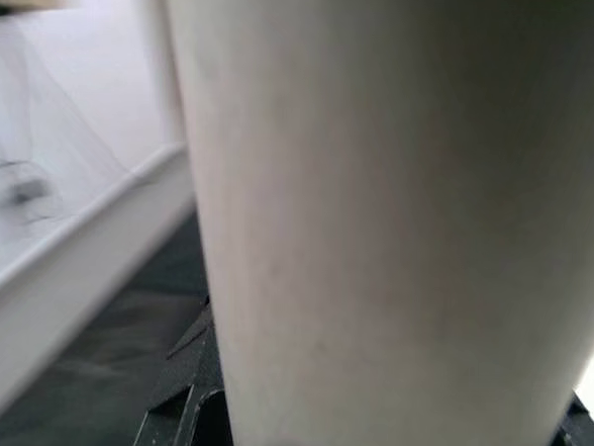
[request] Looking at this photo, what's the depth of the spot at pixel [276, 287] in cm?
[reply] 5.4 cm
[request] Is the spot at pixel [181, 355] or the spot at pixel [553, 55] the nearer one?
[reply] The spot at pixel [553, 55]
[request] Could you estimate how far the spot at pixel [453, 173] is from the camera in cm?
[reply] 4.2 cm
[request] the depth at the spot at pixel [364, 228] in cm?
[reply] 4.6 cm
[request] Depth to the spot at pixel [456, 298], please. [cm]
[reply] 4.8 cm
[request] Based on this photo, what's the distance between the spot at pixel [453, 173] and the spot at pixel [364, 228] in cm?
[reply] 1.1 cm
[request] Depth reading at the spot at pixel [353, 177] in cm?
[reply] 4.4 cm
